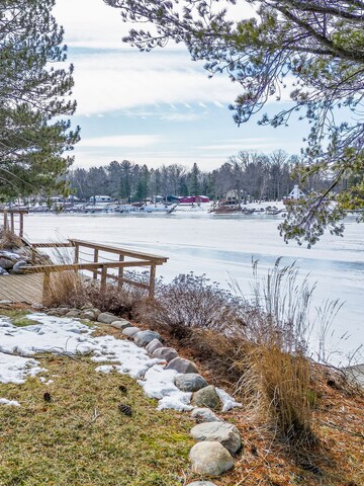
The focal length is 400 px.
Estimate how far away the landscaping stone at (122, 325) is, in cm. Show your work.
Edges: (110, 325), (131, 325)
Actual size ~ 23.2 cm
Apparent size = 131 - 110 = 21 px
Distance from the camera = focal length * actual size / apparent size = 400 * 23.2 / 21 = 441.9 cm
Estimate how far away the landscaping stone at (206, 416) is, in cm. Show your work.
Edges: (190, 416), (218, 416)
Actual size ~ 16.2 cm
Apparent size = 218 - 190 = 28 px
Distance from the camera = focal length * actual size / apparent size = 400 * 16.2 / 28 = 231.4 cm
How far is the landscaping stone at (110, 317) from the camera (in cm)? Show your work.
Edges: (98, 314), (119, 320)
Actual size ~ 24.5 cm
Apparent size = sqrt((119 - 98)**2 + (320 - 314)**2) = 22 px
Distance from the camera = focal length * actual size / apparent size = 400 * 24.5 / 22 = 445.5 cm
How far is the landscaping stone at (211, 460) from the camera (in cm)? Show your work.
Edges: (188, 458), (233, 458)
Actual size ~ 21.3 cm
Apparent size = 233 - 188 = 45 px
Distance from the camera = focal length * actual size / apparent size = 400 * 21.3 / 45 = 189.3 cm
